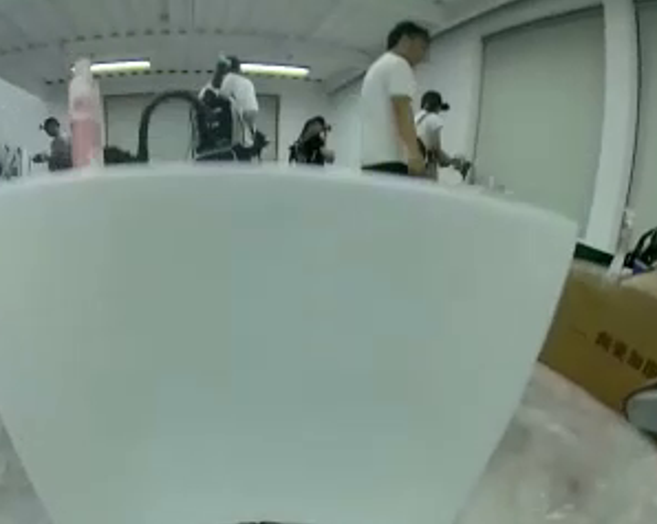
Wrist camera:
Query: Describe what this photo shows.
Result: A large, pale, smooth surface that looks like the side of a container fills most of the view. Behind it is a white room with ceiling lights and several people, some wearing dark caps. A brown cardboard box sits at the right.
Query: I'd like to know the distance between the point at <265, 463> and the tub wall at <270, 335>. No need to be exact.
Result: ~176 mm
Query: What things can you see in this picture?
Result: A big pale panel-like surface, several people, a pinkish bottle, a cardboard box, ceiling lights and large shutter-like panels on the walls.
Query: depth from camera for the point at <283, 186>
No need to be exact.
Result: ~292 mm
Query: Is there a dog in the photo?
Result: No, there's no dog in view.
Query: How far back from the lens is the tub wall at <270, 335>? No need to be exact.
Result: ~314 mm
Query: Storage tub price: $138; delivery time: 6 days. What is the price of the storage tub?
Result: $138
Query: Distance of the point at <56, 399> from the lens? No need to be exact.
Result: ~249 mm
